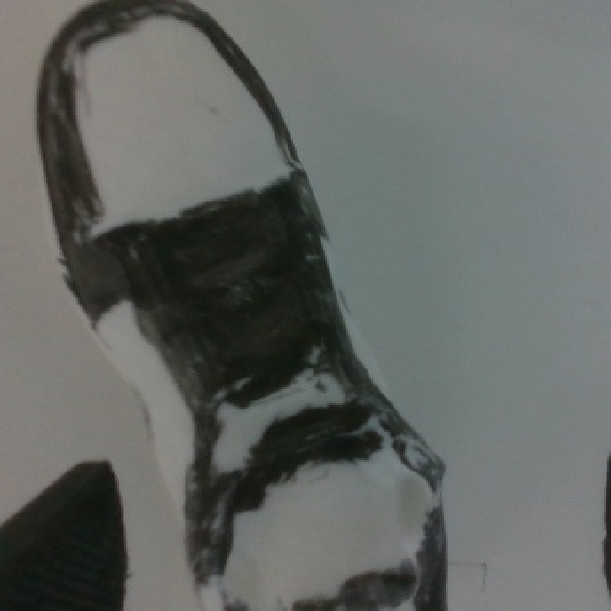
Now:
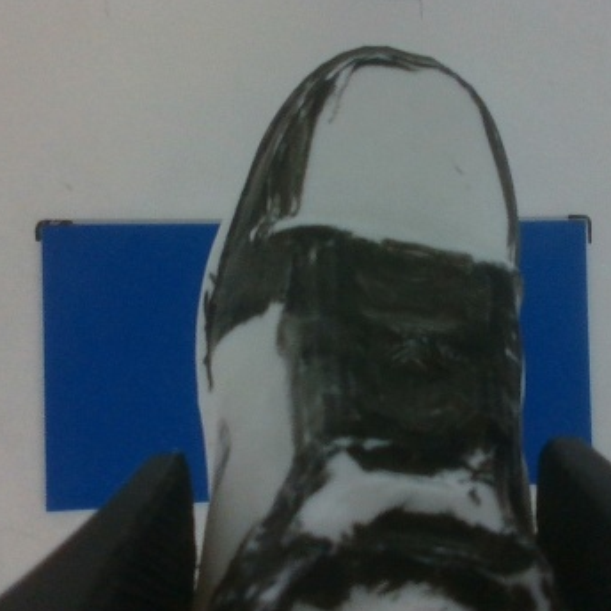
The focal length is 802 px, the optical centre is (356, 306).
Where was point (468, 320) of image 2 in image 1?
moved
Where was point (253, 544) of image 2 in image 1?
on the gripper
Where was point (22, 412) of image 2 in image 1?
out of view
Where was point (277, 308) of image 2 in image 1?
moved
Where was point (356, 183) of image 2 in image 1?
moved
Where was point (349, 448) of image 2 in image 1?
moved
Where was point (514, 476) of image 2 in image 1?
moved
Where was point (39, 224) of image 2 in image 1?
out of view
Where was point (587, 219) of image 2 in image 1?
out of view
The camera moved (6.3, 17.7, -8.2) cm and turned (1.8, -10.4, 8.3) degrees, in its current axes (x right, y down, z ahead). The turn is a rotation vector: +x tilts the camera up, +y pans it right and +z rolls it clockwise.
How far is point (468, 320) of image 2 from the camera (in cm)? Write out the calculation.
Same point in image 1: it moved, so can't triangulate
Depth by eye ≈ 22.5 cm
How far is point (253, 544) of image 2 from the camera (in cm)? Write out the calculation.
Same point in image 1: it moves with the camera, so can't triangulate
Depth by eye ≈ 8.6 cm
